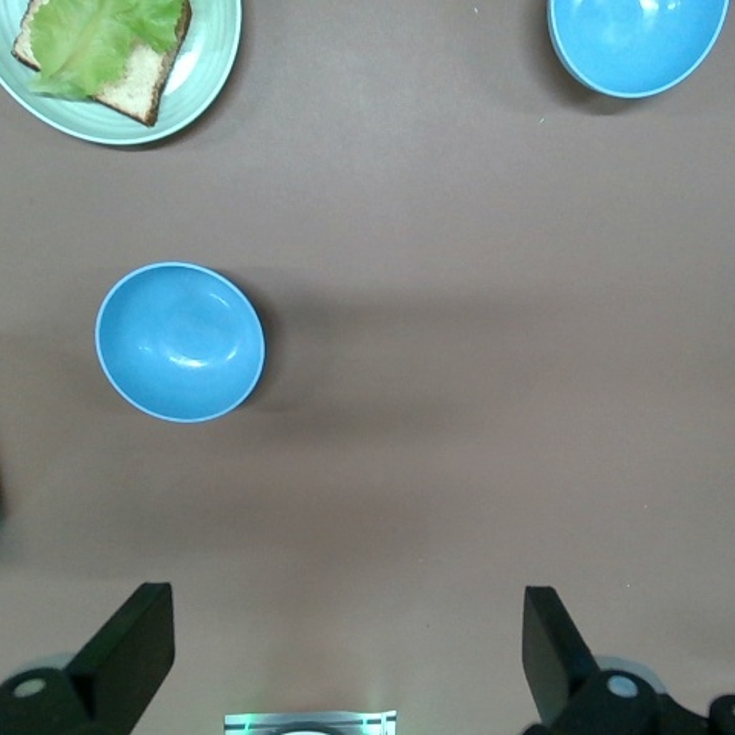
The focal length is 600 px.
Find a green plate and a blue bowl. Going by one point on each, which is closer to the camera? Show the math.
Green plate: pixel (205, 60), depth ~ 46.4 cm
Blue bowl: pixel (178, 333), depth ~ 52.3 cm
Depths: 46.4 < 52.3
Closer to the camera: green plate
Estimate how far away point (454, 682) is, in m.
0.684
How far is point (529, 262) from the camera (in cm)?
53.8
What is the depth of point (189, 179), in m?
0.496
